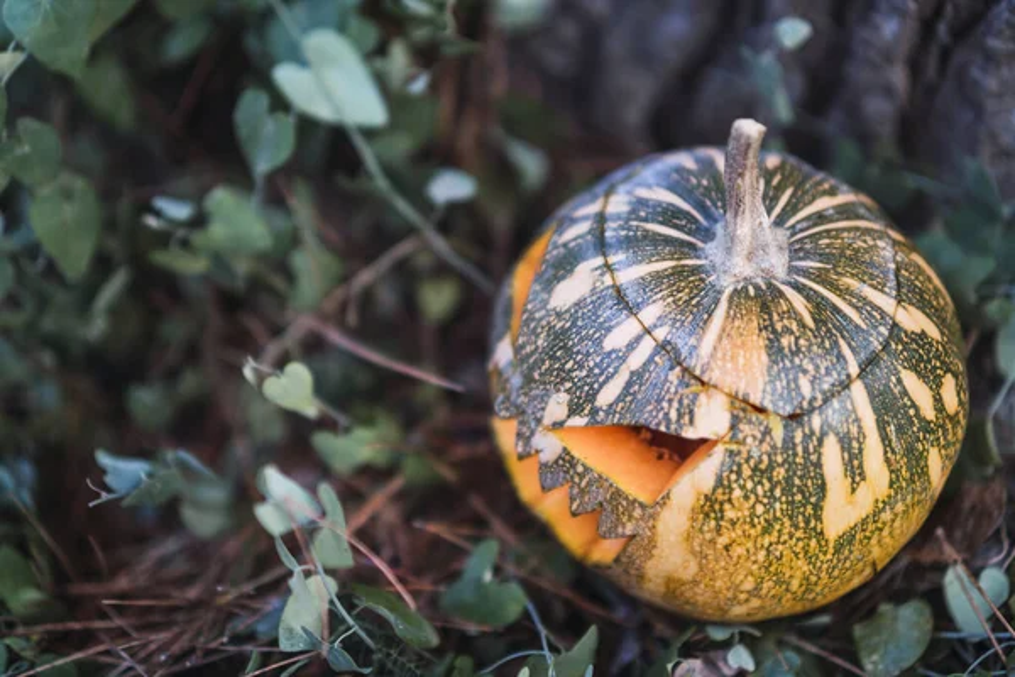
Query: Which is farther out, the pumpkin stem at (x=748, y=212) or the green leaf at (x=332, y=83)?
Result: The green leaf.
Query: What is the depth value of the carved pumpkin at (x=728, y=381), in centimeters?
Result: Around 48.8 centimeters.
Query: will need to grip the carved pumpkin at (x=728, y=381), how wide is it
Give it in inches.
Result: Around 7.1 inches.
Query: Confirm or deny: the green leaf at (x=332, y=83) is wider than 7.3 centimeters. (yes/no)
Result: No.
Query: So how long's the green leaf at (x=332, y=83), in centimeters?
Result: Around 5.5 centimeters.
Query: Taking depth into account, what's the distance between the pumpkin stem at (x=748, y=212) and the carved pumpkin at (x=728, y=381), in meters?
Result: Around 0.066 meters.
